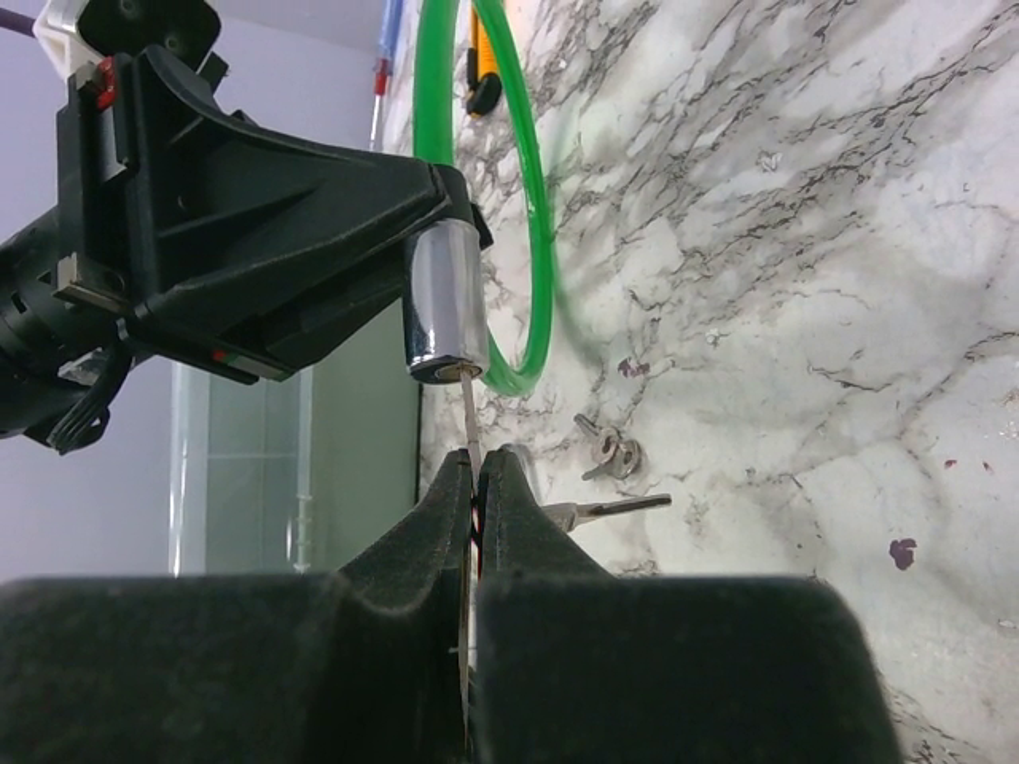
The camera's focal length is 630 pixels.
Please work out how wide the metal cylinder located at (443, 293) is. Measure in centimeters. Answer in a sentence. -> A gripper closing on the metal cylinder located at (443, 293) needs an opening of about 2.1 centimeters.
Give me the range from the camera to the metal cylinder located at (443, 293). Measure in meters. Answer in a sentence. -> The metal cylinder located at (443, 293) sits 0.159 meters from the camera.
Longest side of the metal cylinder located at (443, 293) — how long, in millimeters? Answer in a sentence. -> Physically, the metal cylinder located at (443, 293) is about 41 millimeters in length.
